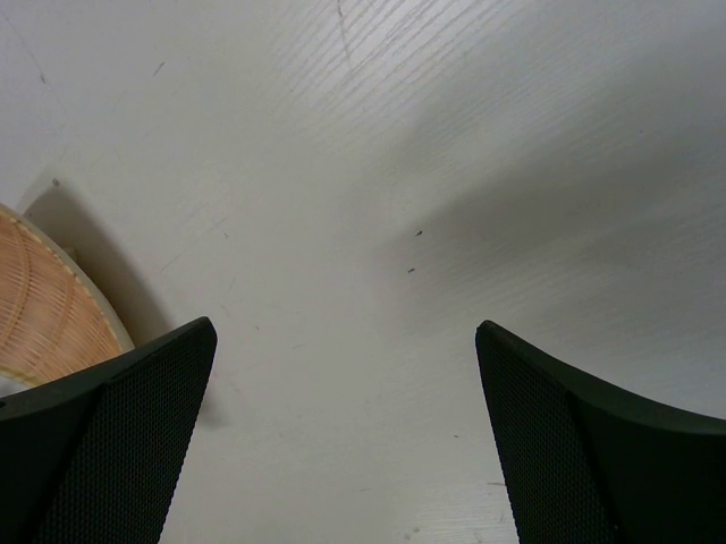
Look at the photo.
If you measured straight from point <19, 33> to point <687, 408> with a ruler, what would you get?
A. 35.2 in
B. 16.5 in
B.
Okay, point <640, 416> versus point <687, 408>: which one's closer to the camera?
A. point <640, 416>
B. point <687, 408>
A.
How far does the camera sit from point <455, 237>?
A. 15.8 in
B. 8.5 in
B.
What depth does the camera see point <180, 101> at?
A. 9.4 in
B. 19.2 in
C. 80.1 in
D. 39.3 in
A.
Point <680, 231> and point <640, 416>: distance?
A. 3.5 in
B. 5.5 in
B.
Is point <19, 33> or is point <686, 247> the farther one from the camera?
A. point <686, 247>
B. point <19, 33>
B.
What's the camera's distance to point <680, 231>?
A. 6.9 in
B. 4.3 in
A.
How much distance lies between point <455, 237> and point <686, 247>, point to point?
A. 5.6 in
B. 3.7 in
B.
